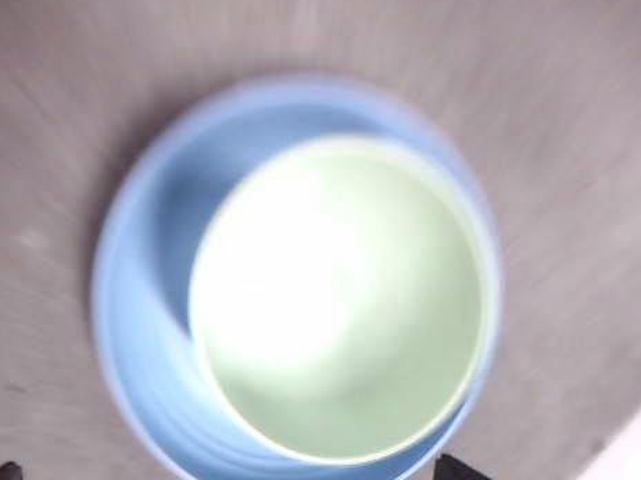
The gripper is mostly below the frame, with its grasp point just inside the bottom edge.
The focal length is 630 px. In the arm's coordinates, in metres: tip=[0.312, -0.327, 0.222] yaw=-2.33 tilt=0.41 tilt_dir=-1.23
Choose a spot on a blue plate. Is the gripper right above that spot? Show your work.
Blue plate: at (167, 200)
Spot straight below the gripper: (159, 389)
Gap right in the picture ≈ 0.003 m
Gap up in the picture ≈ 0.090 m
Picture right, in the arm's axes = (cos(yaw), sin(yaw)) = (cos(-2.33), sin(-2.33)) = (-0.688, -0.725)
Picture up, in the arm's axes = (-sin(yaw), cos(yaw)) = (0.725, -0.688)
Move = gap right * picture right + gap up * picture up = 0.003 * (-0.688, -0.725) + 0.090 * (0.725, -0.688) = (0.063, -0.064) m
Target = tip + move = (0.312, -0.327) + (0.063, -0.064) = (0.375, -0.391) m
Length of the move = sqrt(0.063^2 + (-0.064)^2) = 0.090 m
Lined up (within 0.02 m)? 0.090 >= 0.02, so no
